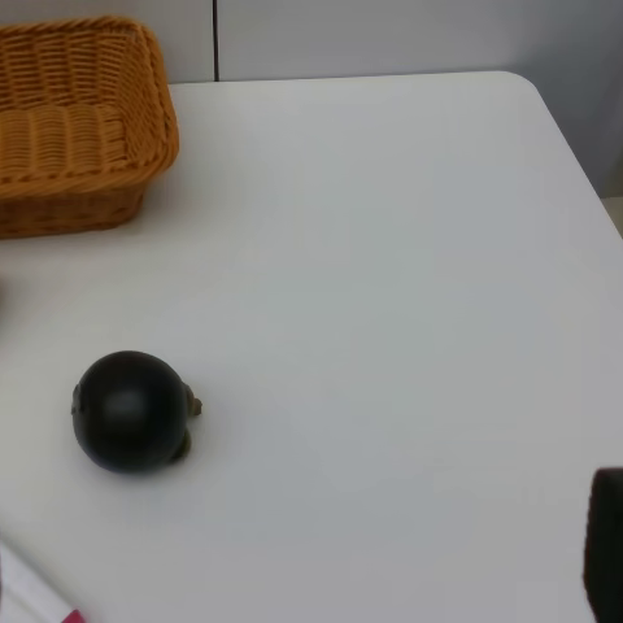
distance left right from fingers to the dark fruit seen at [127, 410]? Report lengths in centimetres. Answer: left: 7.2
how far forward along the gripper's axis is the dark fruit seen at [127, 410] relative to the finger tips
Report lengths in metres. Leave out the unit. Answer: 0.240
